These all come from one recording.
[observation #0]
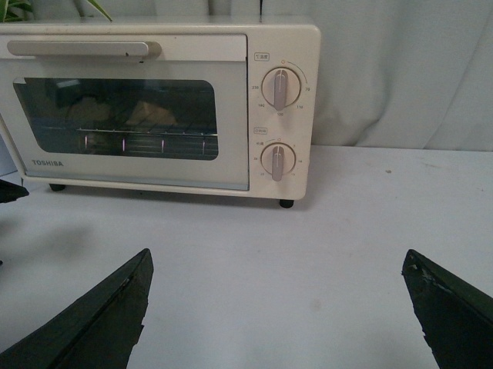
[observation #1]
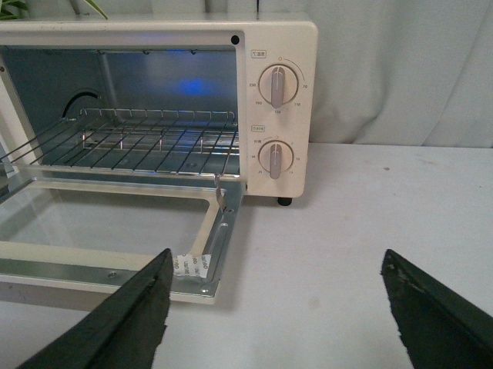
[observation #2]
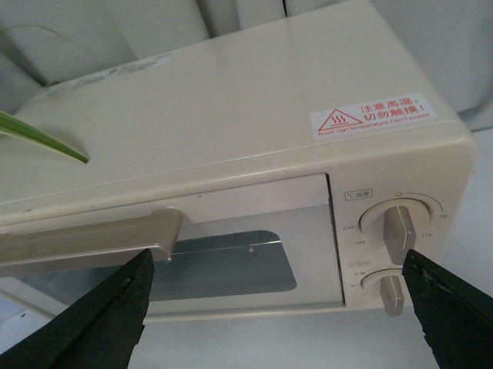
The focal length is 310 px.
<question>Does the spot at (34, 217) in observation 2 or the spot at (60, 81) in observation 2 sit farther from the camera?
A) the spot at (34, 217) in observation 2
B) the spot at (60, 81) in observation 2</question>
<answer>B</answer>
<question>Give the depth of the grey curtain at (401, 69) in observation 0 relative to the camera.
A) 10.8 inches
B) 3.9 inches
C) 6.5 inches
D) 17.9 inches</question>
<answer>D</answer>
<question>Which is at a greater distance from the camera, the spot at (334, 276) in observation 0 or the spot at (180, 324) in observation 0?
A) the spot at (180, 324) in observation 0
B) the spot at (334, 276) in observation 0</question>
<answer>B</answer>
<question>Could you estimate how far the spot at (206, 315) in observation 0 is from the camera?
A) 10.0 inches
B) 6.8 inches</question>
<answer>A</answer>
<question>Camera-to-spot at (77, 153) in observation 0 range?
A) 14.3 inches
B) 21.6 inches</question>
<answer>A</answer>
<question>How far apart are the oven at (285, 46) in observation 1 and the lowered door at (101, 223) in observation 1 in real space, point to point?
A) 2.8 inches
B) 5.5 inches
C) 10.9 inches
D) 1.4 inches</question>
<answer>C</answer>
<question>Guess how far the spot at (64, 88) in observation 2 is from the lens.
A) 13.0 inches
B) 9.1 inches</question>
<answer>A</answer>
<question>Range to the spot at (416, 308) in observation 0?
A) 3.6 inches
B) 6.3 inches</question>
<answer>A</answer>
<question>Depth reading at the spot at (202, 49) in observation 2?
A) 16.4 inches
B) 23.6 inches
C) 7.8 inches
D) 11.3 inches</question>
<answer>D</answer>
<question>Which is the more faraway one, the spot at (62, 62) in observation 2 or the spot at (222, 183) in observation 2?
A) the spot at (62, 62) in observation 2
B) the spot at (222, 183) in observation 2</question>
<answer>A</answer>
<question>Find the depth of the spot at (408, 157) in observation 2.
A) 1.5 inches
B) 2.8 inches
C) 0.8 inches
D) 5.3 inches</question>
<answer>D</answer>
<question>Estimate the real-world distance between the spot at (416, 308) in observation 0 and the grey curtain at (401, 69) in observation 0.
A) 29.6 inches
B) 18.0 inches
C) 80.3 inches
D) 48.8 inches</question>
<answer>B</answer>
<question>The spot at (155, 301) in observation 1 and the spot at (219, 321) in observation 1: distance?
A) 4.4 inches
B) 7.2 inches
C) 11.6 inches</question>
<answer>B</answer>
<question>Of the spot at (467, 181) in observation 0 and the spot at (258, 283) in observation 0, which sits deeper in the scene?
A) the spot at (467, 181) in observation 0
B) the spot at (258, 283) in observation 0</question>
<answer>A</answer>
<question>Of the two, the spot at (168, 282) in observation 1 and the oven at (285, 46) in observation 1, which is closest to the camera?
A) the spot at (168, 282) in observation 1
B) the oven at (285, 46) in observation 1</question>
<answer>A</answer>
